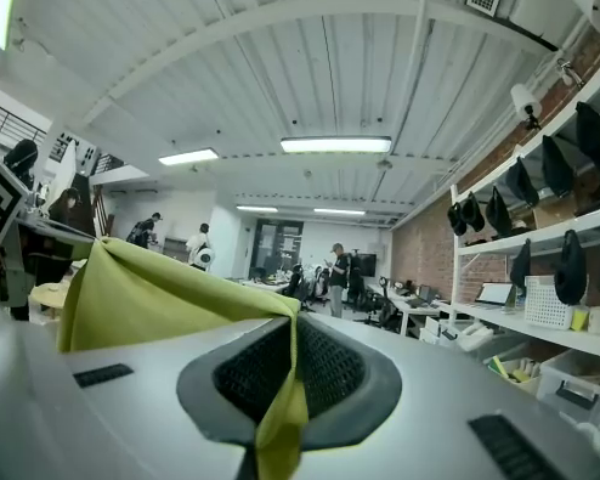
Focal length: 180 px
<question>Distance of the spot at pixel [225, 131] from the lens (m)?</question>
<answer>2.25</answer>
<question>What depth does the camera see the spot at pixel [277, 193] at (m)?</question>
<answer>4.61</answer>
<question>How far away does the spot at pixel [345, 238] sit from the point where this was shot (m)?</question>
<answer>4.90</answer>
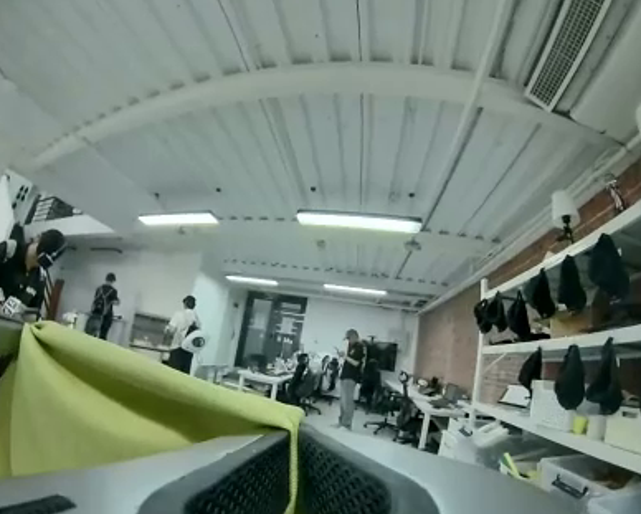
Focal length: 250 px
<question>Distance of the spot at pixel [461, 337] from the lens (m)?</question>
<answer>3.38</answer>
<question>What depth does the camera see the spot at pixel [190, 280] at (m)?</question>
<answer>4.55</answer>
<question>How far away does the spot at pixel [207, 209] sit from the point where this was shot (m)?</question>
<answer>3.31</answer>
